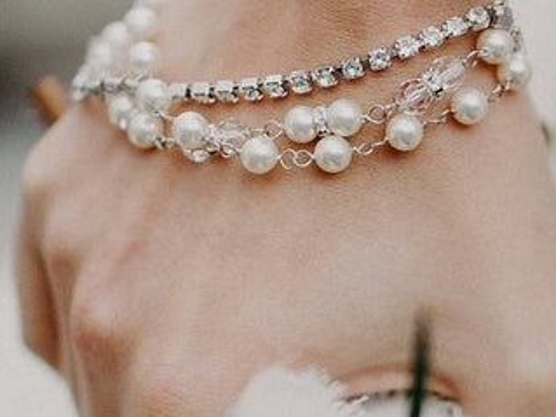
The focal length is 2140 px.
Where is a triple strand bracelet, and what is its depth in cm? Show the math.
Location: (302, 123)
Opposite edges: (75, 98), (528, 81)
Apparent size = √((528 − 75)² + (98 − 81)²) = 453 px
True size ≈ 7.5 cm
Distance from the camera = focal length × true size / apparent size = 2140 × 7.5 / 453 = 35.4 cm
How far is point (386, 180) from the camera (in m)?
0.35
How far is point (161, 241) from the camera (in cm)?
35.8
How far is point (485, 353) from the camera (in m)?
0.34
